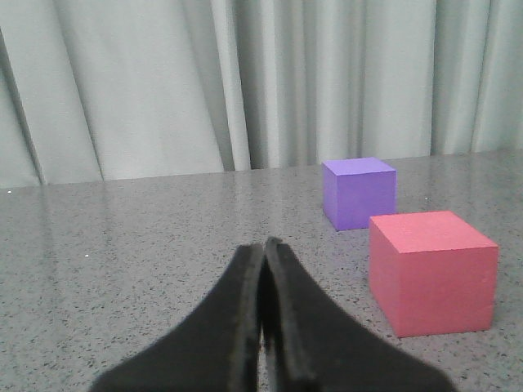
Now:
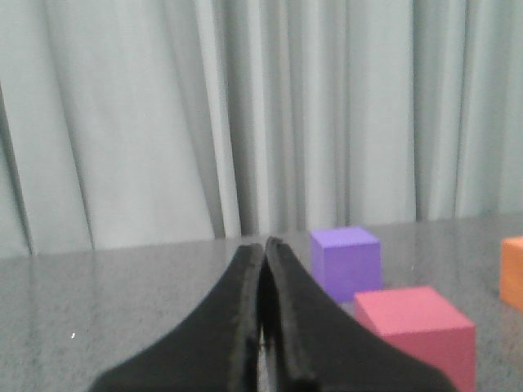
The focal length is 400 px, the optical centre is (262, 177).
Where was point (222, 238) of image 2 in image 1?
[231, 170]
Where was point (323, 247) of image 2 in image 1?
[336, 174]
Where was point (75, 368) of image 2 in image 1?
[90, 285]
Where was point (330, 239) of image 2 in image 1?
[344, 167]
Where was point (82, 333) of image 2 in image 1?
[96, 254]
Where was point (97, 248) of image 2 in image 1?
[107, 179]
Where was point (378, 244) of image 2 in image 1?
[394, 172]
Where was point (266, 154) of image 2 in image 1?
[278, 84]
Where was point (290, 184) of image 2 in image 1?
[302, 116]
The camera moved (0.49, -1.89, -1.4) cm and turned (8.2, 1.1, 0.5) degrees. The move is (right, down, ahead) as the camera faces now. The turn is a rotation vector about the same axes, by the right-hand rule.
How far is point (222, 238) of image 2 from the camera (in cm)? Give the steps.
Match in image 1: (231, 170)
Lens distortion: small
With the camera's turn undone = (231, 170) rotated by (-8.2, -1.1, -0.5) degrees = (223, 228)
Shift in y = 228 − 238 = -10 px
Pixels from centre = 228 − 177 = 51 px
Depth = (focal length × move down − pixels from centre × move ahead) ÷ shift = (400 × (-1.89) − 51 × (-1.4)) ÷ (-10) = (-756 − (-71.4)) ÷ (-10) = -684.6 ÷ (-10) = 68.5 cm
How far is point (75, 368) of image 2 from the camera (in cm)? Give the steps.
Match in image 1: (90, 285)
Lens distortion: small
With the camera's turn undone = (90, 285) rotated by (-8.2, -1.1, -0.5) degrees = (73, 352)
Shift in y = 352 − 368 = -16 px
Pixels from centre = 352 − 177 = 175 px
Depth = (focal length × move down − pixels from centre × move ahead) ÷ shift = (400 × (-1.89) − 175 × (-1.4)) ÷ (-16) = (-756 − (-245)) ÷ (-16) = -511 ÷ (-16) = 31.9 cm
